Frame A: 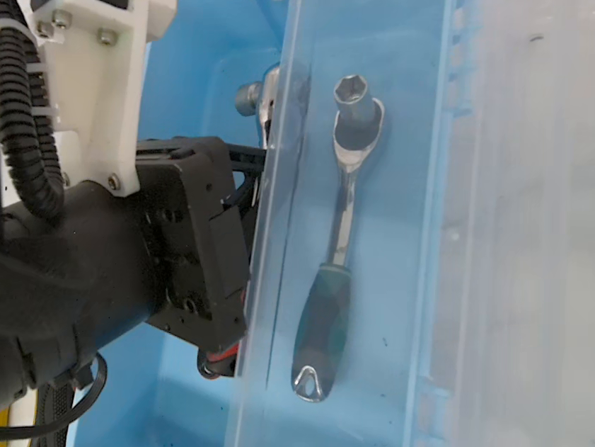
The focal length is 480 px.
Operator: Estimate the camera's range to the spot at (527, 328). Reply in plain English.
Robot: Along the camera's viewing axis, the spot at (527, 328) is 25.2 cm out.
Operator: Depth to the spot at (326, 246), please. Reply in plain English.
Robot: The camera's distance to the spot at (326, 246) comes out to 27.3 cm.
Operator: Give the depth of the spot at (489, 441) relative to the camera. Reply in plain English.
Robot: The depth of the spot at (489, 441) is 24.4 cm.
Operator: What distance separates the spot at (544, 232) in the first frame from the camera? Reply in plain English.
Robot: The scene depth at the spot at (544, 232) in the first frame is 26.0 cm.
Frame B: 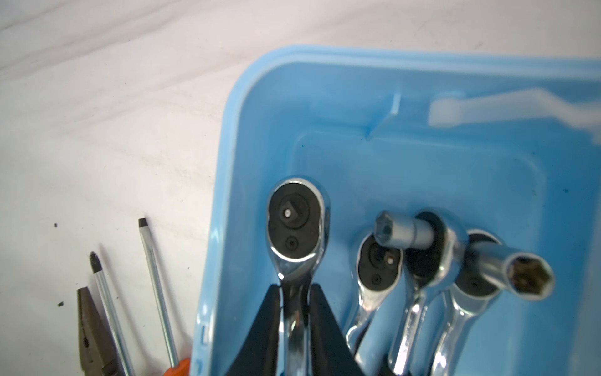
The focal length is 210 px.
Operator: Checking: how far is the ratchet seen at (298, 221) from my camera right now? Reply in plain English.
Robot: The estimated depth of the ratchet seen at (298, 221) from the camera is 7.9 cm.
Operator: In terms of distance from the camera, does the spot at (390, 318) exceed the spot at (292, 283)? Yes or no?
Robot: yes
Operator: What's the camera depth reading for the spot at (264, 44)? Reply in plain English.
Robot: Looking through the camera, the spot at (264, 44) is about 14.1 cm away.
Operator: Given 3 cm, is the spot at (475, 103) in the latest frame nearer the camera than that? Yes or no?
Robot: no
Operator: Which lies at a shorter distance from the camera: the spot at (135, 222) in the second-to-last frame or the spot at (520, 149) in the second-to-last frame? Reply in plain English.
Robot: Of the two, the spot at (135, 222) in the second-to-last frame and the spot at (520, 149) in the second-to-last frame, the one nearest the camera is the spot at (135, 222) in the second-to-last frame.
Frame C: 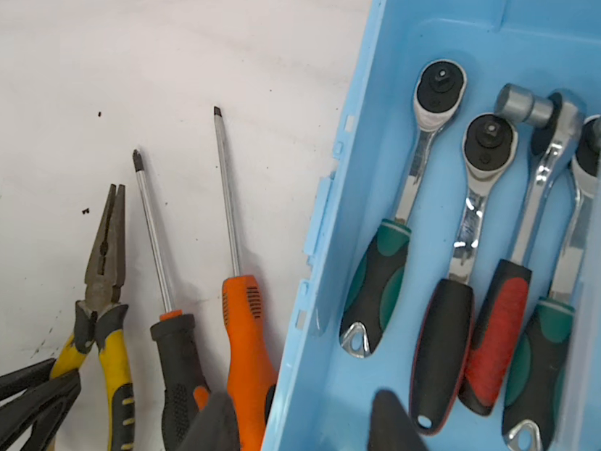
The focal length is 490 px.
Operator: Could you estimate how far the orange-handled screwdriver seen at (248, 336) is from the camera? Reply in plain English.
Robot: From the viewpoint of this photo, the orange-handled screwdriver seen at (248, 336) is 27.0 cm away.
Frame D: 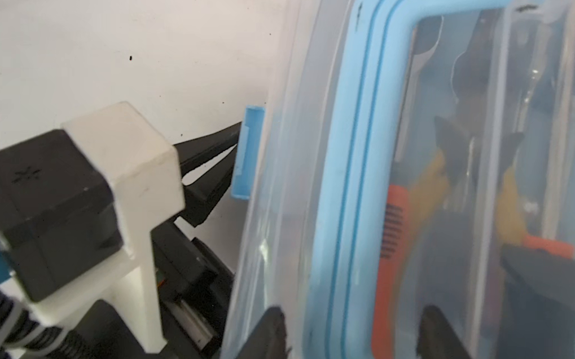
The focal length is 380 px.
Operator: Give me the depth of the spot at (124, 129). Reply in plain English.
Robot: Judging by eye, the spot at (124, 129) is 12.3 cm from the camera.
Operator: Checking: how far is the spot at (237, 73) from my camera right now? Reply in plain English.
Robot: The camera is separated from the spot at (237, 73) by 26.9 cm.
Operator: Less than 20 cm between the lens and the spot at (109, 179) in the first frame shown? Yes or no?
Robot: yes
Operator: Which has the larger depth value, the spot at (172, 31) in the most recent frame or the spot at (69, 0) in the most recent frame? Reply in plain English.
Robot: Between the spot at (172, 31) in the most recent frame and the spot at (69, 0) in the most recent frame, the one lying at greater depth is the spot at (69, 0) in the most recent frame.
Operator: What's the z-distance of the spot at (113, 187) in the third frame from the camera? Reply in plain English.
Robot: Looking through the camera, the spot at (113, 187) in the third frame is about 30.8 cm away.
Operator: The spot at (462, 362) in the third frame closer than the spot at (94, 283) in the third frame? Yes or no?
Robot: yes
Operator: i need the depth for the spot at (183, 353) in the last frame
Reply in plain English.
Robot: The range from the camera to the spot at (183, 353) in the last frame is 17.4 cm.
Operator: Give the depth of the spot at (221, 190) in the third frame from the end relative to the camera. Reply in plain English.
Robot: The spot at (221, 190) in the third frame from the end sits 7.0 cm from the camera.
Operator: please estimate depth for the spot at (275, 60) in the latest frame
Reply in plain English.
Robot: Judging by eye, the spot at (275, 60) in the latest frame is 25.6 cm from the camera.
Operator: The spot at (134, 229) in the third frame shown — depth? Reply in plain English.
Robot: The camera is separated from the spot at (134, 229) in the third frame shown by 31.4 cm.
